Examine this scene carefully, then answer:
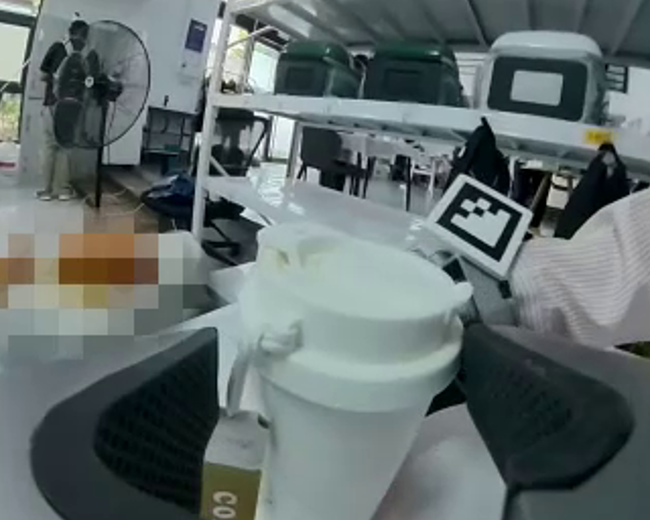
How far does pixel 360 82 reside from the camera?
0.989 metres

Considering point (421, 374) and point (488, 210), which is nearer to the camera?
point (421, 374)

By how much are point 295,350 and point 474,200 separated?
0.608ft

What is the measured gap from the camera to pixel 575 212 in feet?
1.533

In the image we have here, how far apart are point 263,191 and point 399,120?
72.1cm

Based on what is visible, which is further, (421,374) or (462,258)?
(462,258)

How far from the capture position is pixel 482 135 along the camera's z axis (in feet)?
1.815

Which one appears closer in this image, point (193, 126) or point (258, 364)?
point (258, 364)

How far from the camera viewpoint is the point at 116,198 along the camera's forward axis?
2.540 meters

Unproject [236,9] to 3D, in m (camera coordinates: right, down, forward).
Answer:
(-0.396, -1.024, 0.986)

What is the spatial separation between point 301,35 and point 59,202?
2.639 m

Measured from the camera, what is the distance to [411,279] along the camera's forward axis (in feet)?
0.312

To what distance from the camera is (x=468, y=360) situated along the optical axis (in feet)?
0.294

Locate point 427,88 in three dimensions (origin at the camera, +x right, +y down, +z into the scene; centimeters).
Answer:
(29.5, -48.2, 75.2)

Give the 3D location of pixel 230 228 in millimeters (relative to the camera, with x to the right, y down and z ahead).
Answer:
(-659, -205, 2103)

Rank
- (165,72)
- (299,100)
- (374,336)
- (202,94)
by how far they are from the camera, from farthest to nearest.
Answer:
1. (202,94)
2. (165,72)
3. (299,100)
4. (374,336)

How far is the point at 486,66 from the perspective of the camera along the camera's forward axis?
1.982 ft

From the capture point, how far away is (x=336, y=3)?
0.876 meters

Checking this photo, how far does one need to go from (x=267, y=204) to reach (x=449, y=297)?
1.033 meters

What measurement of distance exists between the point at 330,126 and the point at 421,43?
818 millimetres

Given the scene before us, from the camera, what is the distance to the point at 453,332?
93 mm

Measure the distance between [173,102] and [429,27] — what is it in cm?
401.1

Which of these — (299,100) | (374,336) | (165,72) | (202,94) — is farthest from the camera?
(202,94)
